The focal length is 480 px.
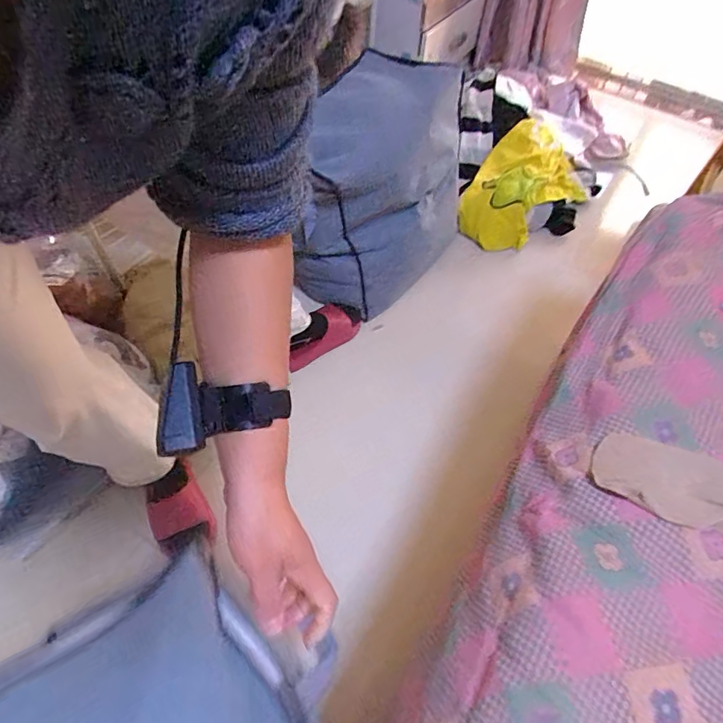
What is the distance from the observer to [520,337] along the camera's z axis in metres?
1.443

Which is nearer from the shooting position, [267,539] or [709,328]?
[267,539]

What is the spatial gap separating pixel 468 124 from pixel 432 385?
0.803 meters

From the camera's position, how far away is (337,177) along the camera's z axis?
3.483ft

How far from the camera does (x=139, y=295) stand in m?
1.023

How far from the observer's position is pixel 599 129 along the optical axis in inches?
59.85

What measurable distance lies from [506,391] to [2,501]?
1.218 meters

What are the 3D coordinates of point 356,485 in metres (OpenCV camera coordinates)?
(-0.015, 0.382, 1.496)

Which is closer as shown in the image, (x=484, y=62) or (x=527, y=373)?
(x=527, y=373)

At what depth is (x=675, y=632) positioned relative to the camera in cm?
41.6

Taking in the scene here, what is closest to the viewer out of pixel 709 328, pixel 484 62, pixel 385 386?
pixel 709 328

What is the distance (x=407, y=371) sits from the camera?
5.218ft

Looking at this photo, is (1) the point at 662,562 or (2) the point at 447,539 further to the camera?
(2) the point at 447,539

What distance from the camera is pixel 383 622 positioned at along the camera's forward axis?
4.231 ft

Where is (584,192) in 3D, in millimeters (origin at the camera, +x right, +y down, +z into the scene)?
(619, -469, 1344)

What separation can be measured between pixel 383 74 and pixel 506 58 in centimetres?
92.9

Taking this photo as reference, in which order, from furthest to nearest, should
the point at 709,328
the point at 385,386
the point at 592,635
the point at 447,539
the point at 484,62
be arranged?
1. the point at 484,62
2. the point at 385,386
3. the point at 447,539
4. the point at 709,328
5. the point at 592,635

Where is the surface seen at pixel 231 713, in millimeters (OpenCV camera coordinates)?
(-116, 314, 432)

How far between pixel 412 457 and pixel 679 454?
3.403 ft

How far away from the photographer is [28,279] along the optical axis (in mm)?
521

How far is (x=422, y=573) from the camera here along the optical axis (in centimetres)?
135.4

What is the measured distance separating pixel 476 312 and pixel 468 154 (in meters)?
0.463

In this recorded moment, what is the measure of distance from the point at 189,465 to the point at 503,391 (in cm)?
92.1
